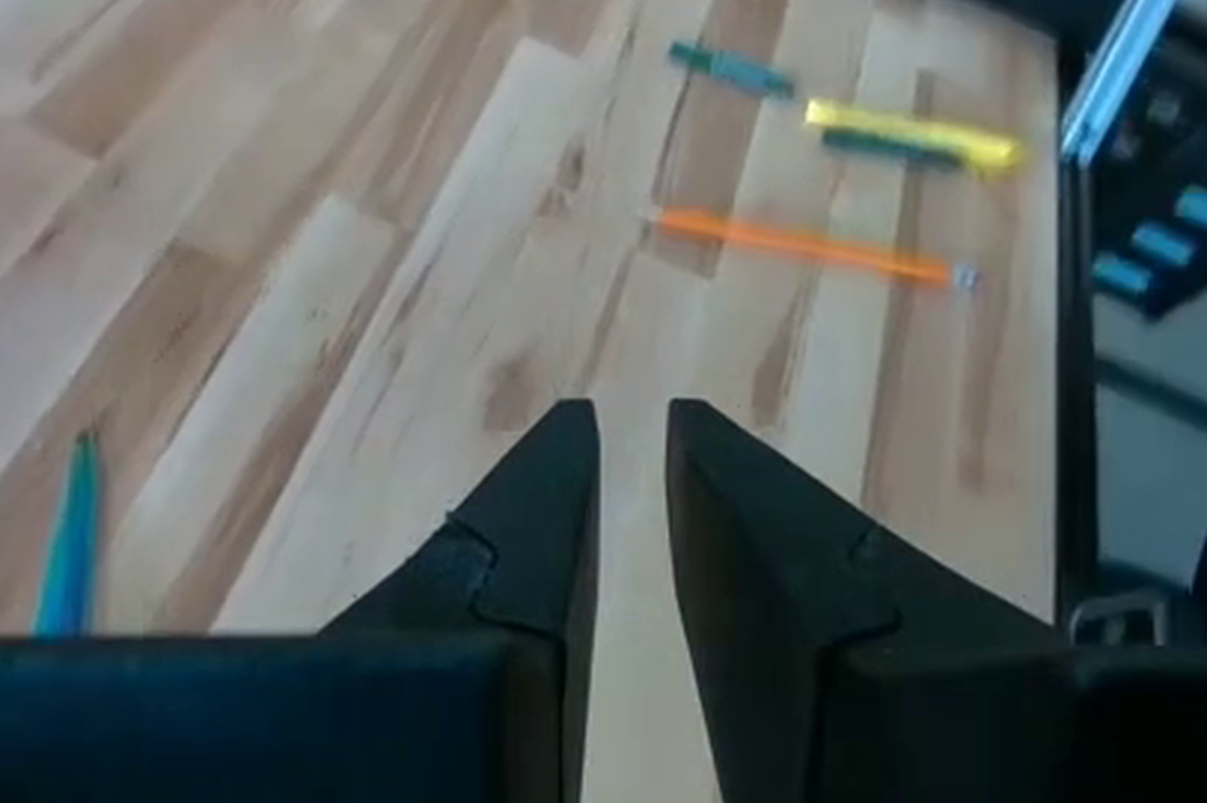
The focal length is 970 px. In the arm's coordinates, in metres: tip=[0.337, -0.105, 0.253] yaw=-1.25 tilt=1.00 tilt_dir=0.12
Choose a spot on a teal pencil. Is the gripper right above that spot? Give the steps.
Teal pencil: at (66, 542)
Where the gripper would land: (357, 785)
Gap right in the image ≈ -0.106 m
Gap up in the image ≈ 0.068 m
Image right, in the arm's axes = (cos(yaw), sin(yaw)) = (cos(-1.25), sin(-1.25)) = (0.315, -0.949)
Image up, in the arm's axes = (-sin(yaw), cos(yaw)) = (0.949, 0.315)
Move = gap right × image right + gap up × image up = -0.106 × (0.315, -0.949) + 0.068 × (0.949, 0.315) = (0.031, 0.122) m
Target = tip + move = (0.337, -0.105) + (0.031, 0.122) = (0.368, 0.017) m
Distance to move = √(0.031² + 0.122²) = 0.126 m
Lined up (within 0.02 m)? 0.126 ≥ 0.02, so no
